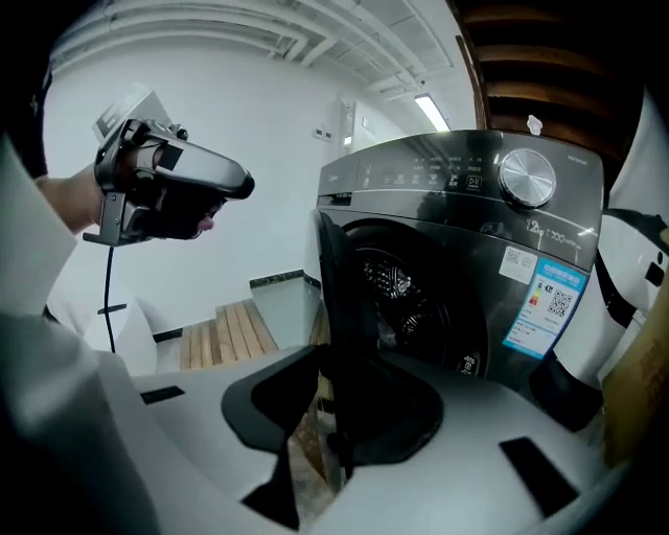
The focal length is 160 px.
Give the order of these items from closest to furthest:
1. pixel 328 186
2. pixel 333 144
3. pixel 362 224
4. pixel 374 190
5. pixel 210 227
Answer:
pixel 210 227 → pixel 374 190 → pixel 362 224 → pixel 328 186 → pixel 333 144

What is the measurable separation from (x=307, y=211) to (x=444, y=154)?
148.4 centimetres

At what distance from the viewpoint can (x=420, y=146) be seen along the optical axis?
0.180 metres

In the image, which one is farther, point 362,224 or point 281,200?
point 281,200

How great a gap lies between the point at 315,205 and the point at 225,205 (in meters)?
0.836

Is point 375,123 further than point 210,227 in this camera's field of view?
Yes

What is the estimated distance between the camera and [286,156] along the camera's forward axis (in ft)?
3.921

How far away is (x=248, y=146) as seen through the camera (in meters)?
0.981

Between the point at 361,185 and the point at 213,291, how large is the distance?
57.41 inches

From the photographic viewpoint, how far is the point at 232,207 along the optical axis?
108.9 cm

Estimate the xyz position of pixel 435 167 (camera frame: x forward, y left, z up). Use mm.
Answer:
(172, -136, 137)

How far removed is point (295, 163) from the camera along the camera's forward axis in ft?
4.158

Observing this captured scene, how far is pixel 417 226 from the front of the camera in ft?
0.693

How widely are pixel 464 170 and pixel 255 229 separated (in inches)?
56.00

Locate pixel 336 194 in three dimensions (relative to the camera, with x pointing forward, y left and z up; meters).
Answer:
(0.372, -0.002, 0.184)

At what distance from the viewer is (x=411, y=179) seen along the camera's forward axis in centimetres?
20.4

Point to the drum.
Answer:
(402, 298)

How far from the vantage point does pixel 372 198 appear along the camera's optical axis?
10.71 inches
